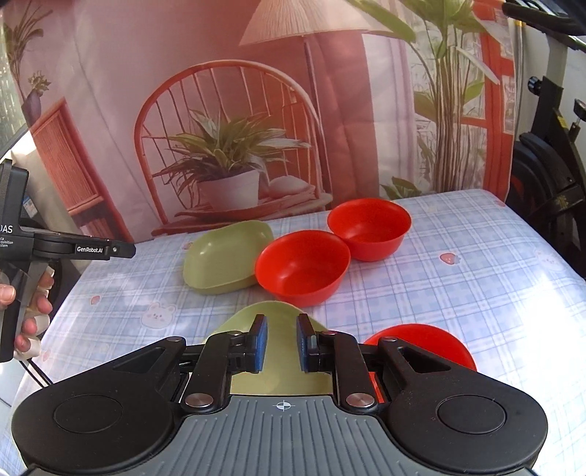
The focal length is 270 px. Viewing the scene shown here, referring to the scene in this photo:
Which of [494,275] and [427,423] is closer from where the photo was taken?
[427,423]

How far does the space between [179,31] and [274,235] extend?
0.437m

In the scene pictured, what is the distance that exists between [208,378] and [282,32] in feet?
1.720

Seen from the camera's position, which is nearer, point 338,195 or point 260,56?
point 260,56

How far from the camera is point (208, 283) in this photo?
40.4 centimetres

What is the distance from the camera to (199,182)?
1.900 ft

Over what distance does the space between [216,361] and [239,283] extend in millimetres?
293

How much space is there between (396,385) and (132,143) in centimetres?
64.0

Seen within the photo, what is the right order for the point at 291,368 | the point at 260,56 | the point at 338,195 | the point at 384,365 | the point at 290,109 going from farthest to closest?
the point at 338,195 → the point at 290,109 → the point at 260,56 → the point at 291,368 → the point at 384,365

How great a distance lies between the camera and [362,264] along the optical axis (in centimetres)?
36.7

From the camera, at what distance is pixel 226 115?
480 mm

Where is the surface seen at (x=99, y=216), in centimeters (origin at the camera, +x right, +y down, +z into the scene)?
(-49.4, -11.0, 63.5)

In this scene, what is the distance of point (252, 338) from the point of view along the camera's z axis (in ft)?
0.327

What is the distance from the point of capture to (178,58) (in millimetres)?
396

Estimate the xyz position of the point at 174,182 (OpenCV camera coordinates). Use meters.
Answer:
(-0.240, -0.168, 0.579)

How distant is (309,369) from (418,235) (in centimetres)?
35.7

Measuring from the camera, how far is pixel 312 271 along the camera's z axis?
14.54 inches

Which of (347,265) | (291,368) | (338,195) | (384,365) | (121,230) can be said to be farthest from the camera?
(121,230)

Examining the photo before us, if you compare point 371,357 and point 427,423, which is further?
point 371,357

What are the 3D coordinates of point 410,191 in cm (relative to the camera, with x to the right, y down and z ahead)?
(29.9, -15.1, 57.5)

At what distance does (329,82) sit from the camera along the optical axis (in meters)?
0.434

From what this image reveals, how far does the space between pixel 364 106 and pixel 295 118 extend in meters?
0.138

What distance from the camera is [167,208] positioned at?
63.2 centimetres
